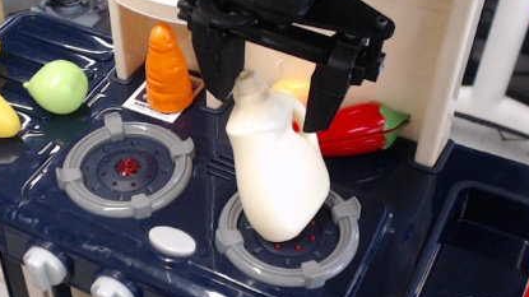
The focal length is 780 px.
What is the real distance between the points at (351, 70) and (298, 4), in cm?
3.7
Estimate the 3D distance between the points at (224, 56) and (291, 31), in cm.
3.8
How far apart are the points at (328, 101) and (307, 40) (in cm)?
2.9
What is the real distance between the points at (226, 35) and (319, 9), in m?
0.048
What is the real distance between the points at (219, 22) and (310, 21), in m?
0.048
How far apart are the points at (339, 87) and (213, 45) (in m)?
0.063
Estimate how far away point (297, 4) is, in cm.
32.9
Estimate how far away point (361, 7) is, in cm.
34.1
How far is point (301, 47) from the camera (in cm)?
35.5
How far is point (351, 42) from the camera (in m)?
0.342
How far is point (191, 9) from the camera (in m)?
0.368
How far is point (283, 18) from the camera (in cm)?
33.6
